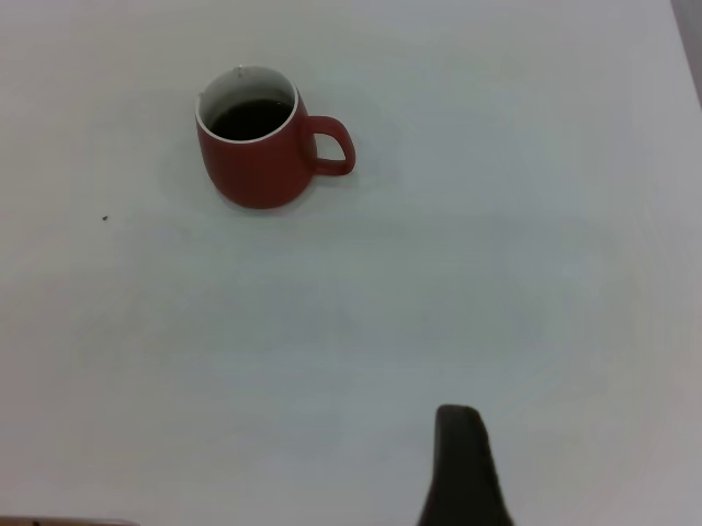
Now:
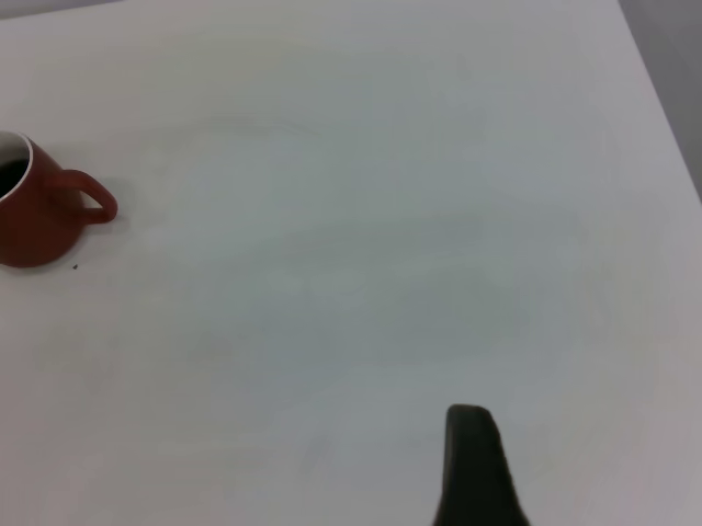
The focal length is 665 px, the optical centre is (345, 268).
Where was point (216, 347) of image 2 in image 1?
[236, 318]
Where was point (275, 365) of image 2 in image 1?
[293, 343]
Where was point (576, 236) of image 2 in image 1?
[608, 254]
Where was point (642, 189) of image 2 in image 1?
[680, 216]
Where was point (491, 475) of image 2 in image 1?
on the gripper
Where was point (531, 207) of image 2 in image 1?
[567, 220]
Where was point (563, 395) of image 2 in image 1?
[576, 410]
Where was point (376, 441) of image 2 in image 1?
[384, 431]
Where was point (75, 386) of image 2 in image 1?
[92, 338]
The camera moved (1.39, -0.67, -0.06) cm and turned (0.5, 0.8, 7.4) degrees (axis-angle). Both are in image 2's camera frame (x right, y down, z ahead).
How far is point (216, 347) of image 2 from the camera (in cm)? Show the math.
Match in image 1: (236, 318)
Lens distortion: small
Corrected for the turn = (236, 318) rotated by (-0.5, -0.8, -7.4) degrees = (234, 338)
Parallax in x = 234 − 216 = 18 px
Pixels from centre = 234 − 345 = -111 px
Depth = (focal length × move right − pixels from centre × move ahead) / parallax = (665 × 1.39 − (-111) × (-0.06)) / 18 = (924.35 − 6.66) / 18 = 917.69 / 18 = 51.0 cm
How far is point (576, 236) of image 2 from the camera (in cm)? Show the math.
Match in image 1: (608, 254)
Lens distortion: small
Corrected for the turn = (608, 254) rotated by (-0.5, -0.8, -7.4) degrees = (594, 227)
Parallax in x = 594 − 576 = 18 px
Pixels from centre = 594 − 345 = 249 px
Depth = (focal length × move right − pixels from centre × move ahead) / parallax = (665 × 1.39 − 249 × (-0.06)) / 18 = (924.35 − (-14.94)) / 18 = 939.29 / 18 = 52.2 cm
